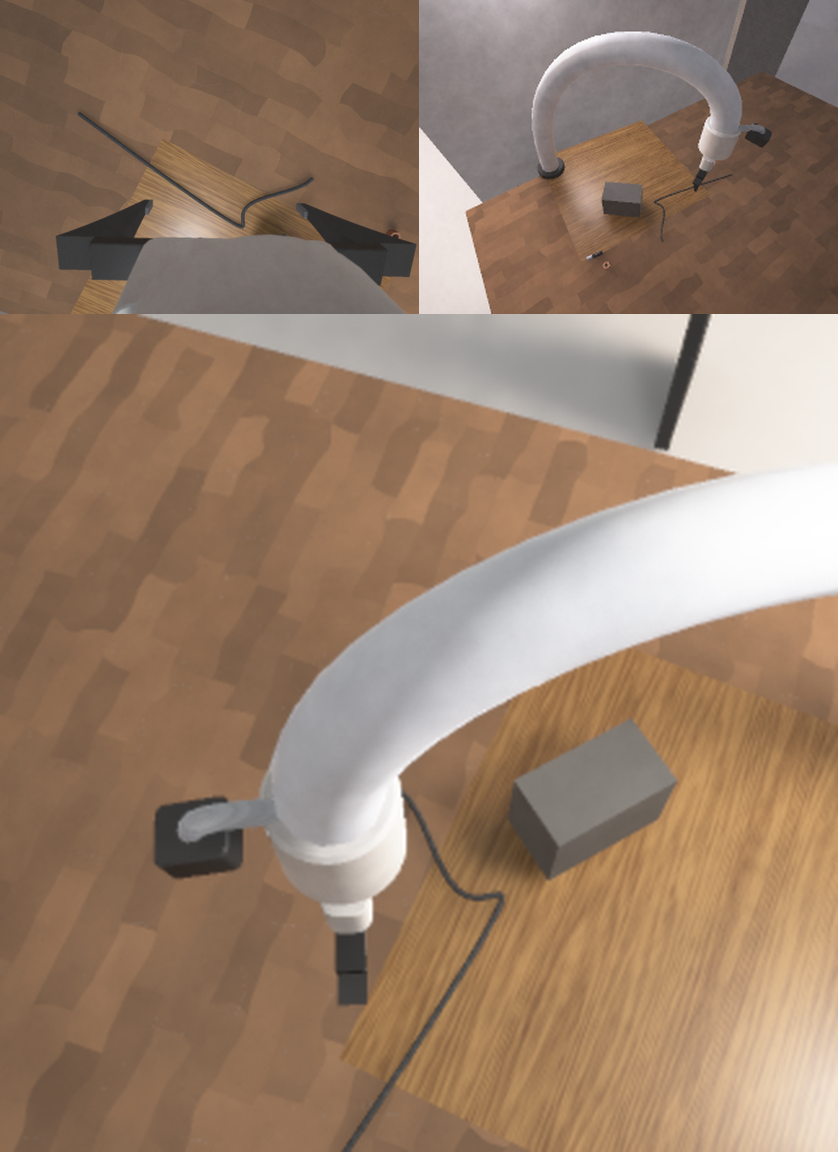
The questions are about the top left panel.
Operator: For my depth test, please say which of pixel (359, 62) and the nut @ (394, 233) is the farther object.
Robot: The nut @ (394, 233) is deeper.
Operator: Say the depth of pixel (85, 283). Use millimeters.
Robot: Estimated at 357 mm.
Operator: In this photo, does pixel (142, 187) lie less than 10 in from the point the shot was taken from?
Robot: no
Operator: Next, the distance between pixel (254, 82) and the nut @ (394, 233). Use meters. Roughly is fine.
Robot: It's about 0.31 m.
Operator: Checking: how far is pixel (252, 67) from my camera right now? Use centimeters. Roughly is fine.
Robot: Roughly 29 cm.
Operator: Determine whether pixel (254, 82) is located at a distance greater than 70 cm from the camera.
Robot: no
